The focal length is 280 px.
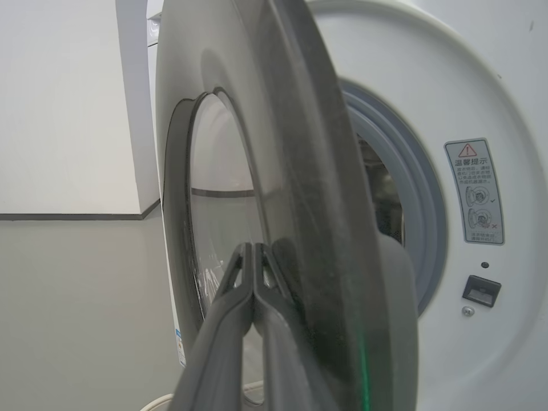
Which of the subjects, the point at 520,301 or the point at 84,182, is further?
the point at 84,182

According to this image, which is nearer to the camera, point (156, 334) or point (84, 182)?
point (156, 334)

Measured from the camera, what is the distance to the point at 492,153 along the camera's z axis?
0.194 metres

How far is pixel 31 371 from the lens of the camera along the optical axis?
0.570 metres

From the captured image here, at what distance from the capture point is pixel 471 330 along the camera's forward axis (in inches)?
8.93

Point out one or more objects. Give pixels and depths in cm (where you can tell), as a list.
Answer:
- washing machine (507, 85): 17.4 cm
- door (313, 171)
- warning sticker (475, 191): 20.6 cm

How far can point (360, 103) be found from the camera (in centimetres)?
23.5

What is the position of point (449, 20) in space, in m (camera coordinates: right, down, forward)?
(0.109, -0.115, 0.181)

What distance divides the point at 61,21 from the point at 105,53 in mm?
229

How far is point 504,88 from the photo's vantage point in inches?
6.94

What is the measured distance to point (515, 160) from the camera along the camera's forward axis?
0.187 meters

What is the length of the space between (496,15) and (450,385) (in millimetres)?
270

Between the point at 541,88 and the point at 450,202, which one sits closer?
the point at 541,88

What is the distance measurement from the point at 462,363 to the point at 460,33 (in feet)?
0.791

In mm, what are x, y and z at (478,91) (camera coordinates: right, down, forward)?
(131, -73, 189)

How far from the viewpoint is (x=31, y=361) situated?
0.594 meters

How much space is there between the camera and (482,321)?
22.0 centimetres

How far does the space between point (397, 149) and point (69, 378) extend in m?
0.777
